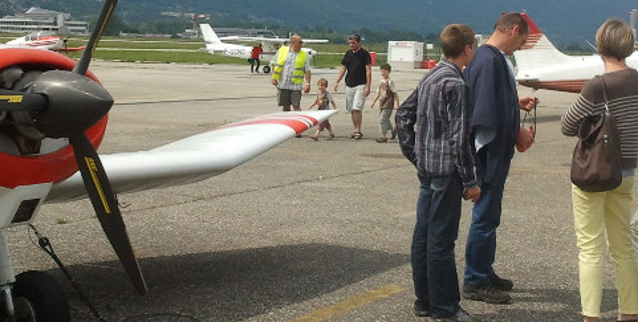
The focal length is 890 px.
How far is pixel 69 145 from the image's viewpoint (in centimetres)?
441

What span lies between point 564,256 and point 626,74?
7.82ft

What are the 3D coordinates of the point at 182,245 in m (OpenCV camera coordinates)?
(-1.10, 0.68, 7.15)

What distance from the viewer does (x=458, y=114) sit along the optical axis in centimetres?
511

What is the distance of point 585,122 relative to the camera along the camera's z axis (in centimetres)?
494

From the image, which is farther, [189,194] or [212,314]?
[189,194]

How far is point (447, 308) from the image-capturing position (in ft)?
17.0

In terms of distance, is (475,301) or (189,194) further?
(189,194)

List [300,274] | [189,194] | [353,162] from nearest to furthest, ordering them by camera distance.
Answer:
[300,274]
[189,194]
[353,162]

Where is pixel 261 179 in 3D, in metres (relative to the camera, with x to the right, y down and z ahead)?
(-0.67, 0.22, 10.44)

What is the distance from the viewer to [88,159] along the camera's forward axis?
4.17 m

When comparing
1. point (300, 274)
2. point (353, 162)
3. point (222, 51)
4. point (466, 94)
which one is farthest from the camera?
point (222, 51)

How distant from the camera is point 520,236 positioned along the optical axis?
7.71 m

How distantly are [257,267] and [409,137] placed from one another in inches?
67.0

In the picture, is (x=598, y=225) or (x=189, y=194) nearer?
(x=598, y=225)

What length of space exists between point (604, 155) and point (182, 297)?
8.95 feet

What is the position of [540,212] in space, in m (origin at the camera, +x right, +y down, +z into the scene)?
(2.18, 0.51, 8.88)

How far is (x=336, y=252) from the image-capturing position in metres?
7.00

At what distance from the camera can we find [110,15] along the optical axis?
4.68m

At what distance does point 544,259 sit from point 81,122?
4.20m

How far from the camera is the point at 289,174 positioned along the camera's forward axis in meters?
11.0

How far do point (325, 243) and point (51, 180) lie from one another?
10.9 ft

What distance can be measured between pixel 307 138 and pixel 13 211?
11.0 meters
